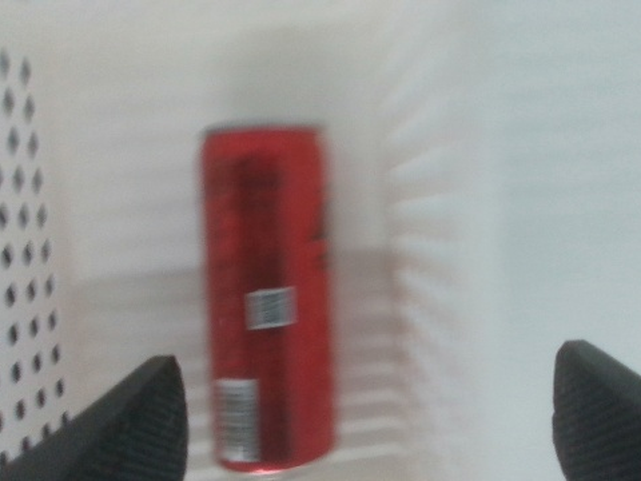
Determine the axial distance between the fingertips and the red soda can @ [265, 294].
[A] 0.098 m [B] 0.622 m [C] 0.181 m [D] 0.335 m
A

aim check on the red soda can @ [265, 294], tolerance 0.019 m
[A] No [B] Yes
A

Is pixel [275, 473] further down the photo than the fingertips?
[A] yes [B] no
A

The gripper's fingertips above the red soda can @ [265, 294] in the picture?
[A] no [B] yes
A

